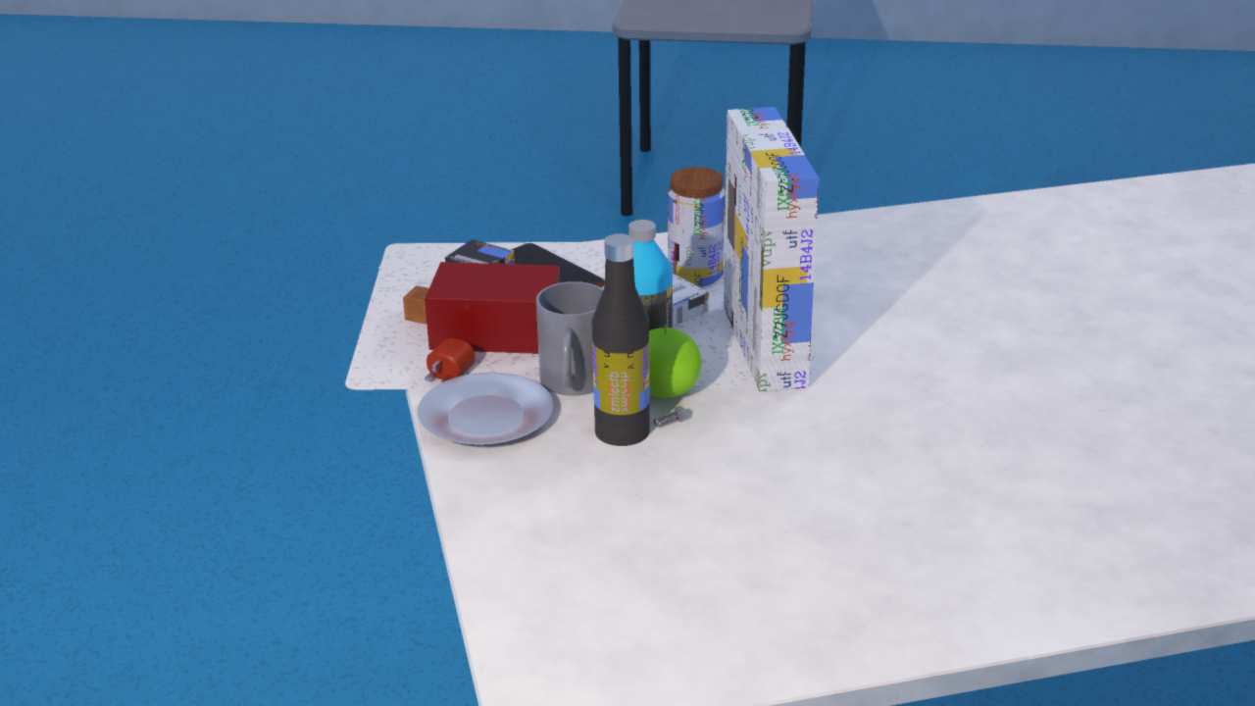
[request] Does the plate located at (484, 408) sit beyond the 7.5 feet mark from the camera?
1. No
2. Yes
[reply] 1.
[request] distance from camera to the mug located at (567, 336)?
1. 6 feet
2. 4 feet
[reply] 1.
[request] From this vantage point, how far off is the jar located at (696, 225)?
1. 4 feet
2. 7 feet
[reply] 2.
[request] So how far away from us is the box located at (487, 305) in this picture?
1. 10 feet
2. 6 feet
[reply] 2.
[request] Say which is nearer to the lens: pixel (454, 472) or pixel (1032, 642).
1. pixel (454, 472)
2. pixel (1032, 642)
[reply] 2.
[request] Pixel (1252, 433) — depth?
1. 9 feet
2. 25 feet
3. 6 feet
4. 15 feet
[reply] 3.
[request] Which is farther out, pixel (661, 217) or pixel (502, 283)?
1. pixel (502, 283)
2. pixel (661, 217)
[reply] 2.
